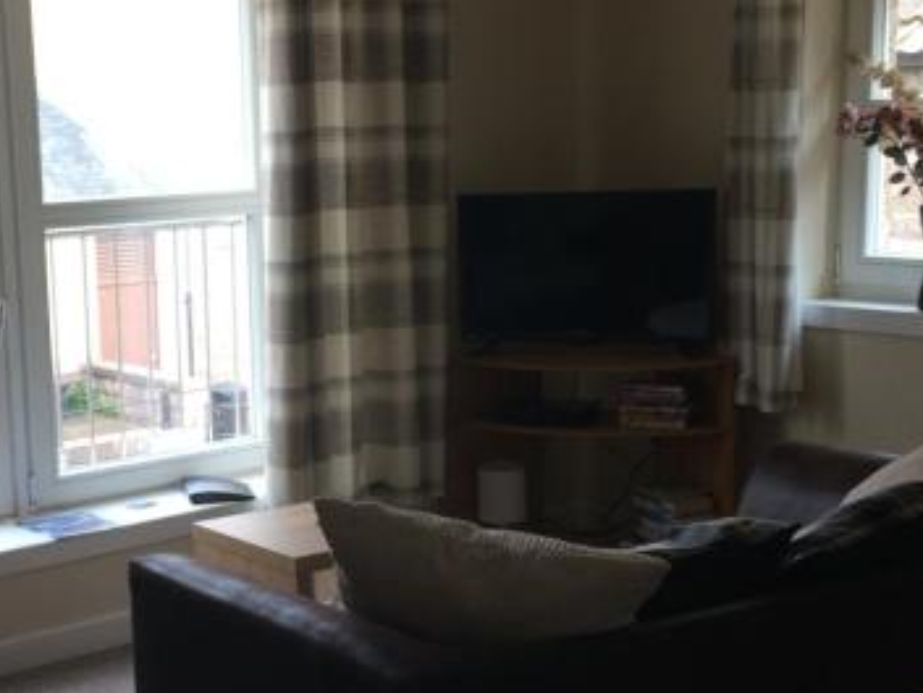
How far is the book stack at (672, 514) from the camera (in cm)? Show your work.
Edge pixels: (633, 515), (711, 515)
True span ≈ 23.1 cm
Span in pixels = 711 - 633 = 78 px
Focal length ≈ 1660 px
Depth = focal length × true span / span in pixels = 1660 × 23.1 / 78 = 491.6 cm
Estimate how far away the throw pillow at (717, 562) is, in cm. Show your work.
Edge pixels: (640, 620), (796, 526)
True span ≈ 27.2 cm
Span in pixels = √((796 - 640)² + (620 - 526)²) = 182 px
Depth = focal length × true span / span in pixels = 1660 × 27.2 / 182 = 248.1 cm
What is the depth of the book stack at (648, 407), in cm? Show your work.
Edge pixels: (615, 407), (690, 407)
True span ≈ 21.8 cm
Span in pixels = 690 - 615 = 75 px
Depth = focal length × true span / span in pixels = 1660 × 21.8 / 75 = 482.5 cm
